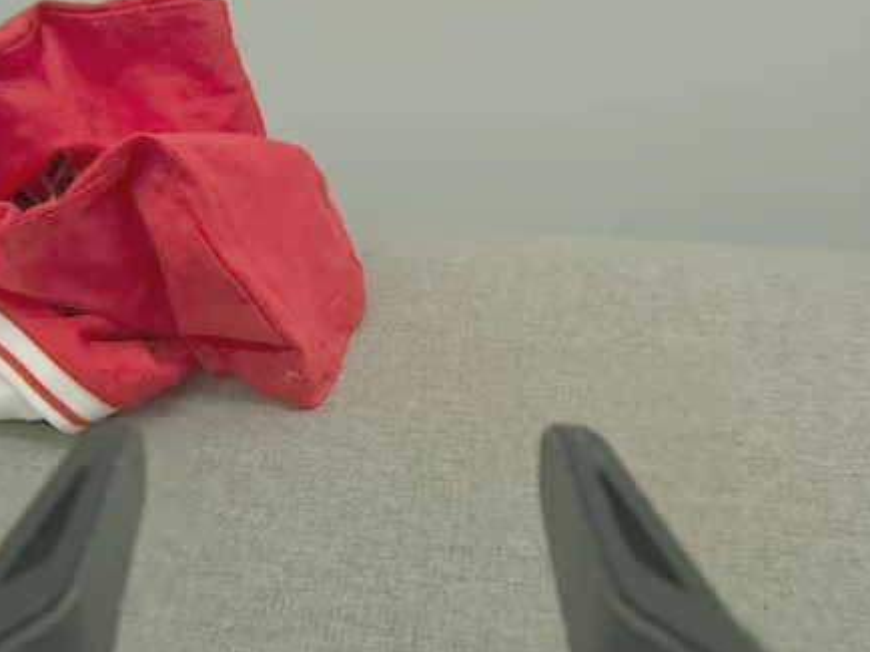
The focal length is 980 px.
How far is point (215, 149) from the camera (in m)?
0.330
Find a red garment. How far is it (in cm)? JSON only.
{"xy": [115, 209], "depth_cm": 31.9}
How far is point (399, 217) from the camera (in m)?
0.780
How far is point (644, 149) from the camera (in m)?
0.719
